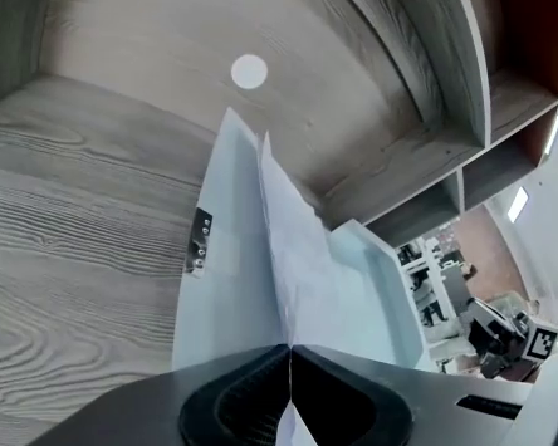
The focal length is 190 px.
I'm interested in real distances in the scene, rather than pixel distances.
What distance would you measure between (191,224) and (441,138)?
431mm

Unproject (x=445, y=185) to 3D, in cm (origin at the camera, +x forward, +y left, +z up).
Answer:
(41.7, -44.4, 11.8)

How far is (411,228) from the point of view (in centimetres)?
50.3

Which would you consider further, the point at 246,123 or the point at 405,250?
the point at 405,250

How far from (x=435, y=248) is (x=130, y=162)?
2.818 m

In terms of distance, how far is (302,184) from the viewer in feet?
1.360

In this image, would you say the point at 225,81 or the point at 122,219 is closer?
the point at 122,219

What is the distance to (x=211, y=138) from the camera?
283 millimetres

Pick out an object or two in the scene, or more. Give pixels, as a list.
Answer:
- thin white sheet (285, 246)
- folder (223, 285)

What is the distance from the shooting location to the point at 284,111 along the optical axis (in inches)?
11.54

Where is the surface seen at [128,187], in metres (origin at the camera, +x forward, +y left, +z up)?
(0.156, 0.142, 0.038)

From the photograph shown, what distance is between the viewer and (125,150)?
6.80 inches

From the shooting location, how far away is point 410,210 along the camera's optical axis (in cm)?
52.1

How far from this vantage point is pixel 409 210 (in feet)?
1.719

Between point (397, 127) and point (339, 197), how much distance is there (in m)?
0.194

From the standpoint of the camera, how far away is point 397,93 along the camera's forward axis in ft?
0.897

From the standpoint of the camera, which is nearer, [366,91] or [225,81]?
[225,81]

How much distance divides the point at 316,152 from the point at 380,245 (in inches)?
9.76
